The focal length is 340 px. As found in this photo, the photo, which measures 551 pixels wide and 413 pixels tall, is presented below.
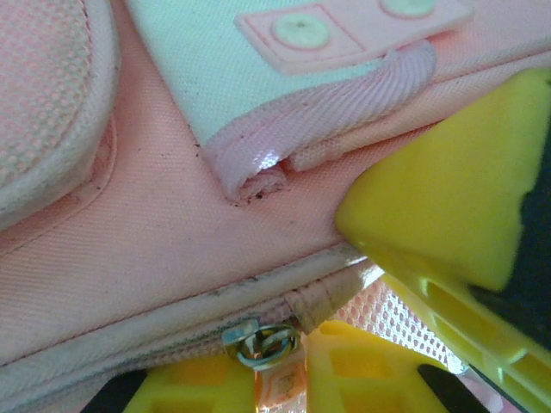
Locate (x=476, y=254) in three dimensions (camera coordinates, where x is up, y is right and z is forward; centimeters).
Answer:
(-0.6, 2.3, 3.9)

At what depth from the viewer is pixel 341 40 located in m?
0.08

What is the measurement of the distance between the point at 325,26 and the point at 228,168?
0.04 meters

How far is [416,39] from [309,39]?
3.1 cm

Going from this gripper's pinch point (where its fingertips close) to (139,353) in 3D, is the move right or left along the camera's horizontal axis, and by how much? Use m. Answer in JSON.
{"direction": "left", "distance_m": 0.027}

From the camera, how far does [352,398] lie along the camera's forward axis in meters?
0.06

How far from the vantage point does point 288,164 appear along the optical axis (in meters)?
0.07

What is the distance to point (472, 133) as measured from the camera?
0.161ft

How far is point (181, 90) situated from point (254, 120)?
0.02 metres

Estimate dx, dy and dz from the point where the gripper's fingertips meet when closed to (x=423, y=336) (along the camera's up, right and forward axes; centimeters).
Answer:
(-0.4, 4.2, 0.7)

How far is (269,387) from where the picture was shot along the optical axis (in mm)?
71

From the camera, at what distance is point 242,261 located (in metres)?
0.07

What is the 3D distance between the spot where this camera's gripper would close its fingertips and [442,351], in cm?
4.9

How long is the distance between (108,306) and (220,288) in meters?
0.02

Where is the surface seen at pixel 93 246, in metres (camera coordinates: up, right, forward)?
(-0.008, -0.035, 0.064)

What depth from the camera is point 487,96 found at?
5.0cm

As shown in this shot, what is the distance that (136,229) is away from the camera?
6.5 cm

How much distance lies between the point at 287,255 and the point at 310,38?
50 millimetres

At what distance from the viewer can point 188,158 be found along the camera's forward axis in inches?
2.78

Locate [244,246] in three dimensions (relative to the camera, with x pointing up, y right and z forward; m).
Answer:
(-0.008, -0.006, 0.065)

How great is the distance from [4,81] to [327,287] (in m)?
0.07
